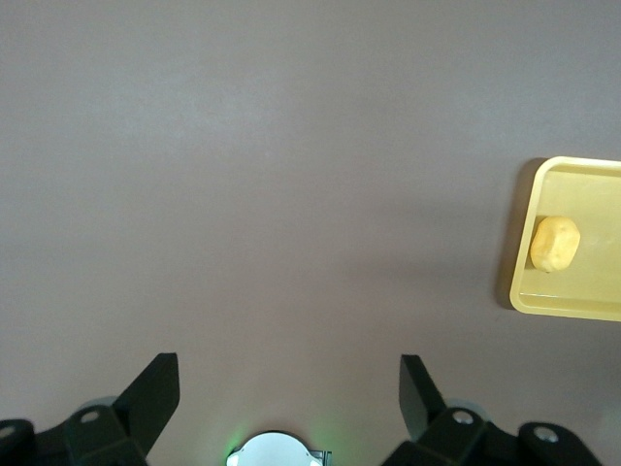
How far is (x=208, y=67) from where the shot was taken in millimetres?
592

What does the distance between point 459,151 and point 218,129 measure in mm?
393

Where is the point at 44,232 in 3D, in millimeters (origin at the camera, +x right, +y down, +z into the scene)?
(-479, -8, 663)

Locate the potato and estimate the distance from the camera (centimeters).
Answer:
(555,243), 59.6 centimeters

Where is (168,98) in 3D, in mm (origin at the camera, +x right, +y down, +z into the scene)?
(-235, -224, 605)

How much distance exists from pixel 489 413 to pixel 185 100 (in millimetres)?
778

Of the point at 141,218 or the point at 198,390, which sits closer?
the point at 141,218

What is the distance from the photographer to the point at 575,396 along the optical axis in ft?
2.26

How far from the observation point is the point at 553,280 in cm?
64.7

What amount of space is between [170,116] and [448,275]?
0.54 m

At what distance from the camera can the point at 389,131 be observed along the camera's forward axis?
603mm

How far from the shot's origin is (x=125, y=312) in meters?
0.69

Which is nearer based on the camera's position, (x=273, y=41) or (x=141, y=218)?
(x=273, y=41)

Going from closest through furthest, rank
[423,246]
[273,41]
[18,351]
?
[273,41] < [423,246] < [18,351]

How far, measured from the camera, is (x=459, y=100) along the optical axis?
59.0 centimetres

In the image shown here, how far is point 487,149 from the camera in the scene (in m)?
0.60

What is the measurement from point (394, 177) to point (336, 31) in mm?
243

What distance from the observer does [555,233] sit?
596mm
